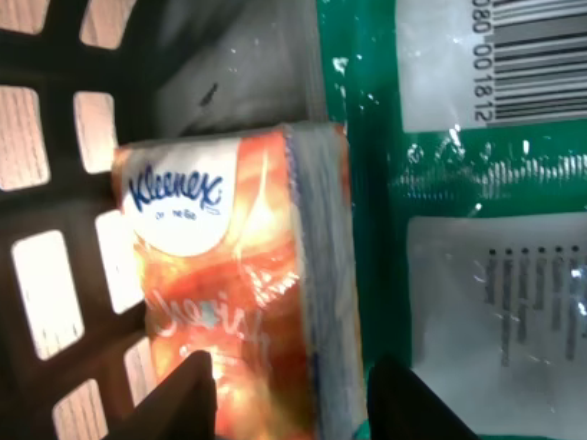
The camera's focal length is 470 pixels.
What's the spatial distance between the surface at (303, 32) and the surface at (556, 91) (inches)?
roughly 2.3 inches
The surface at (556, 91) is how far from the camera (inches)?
roughly 3.9 inches
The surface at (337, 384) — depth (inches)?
roughly 4.0 inches
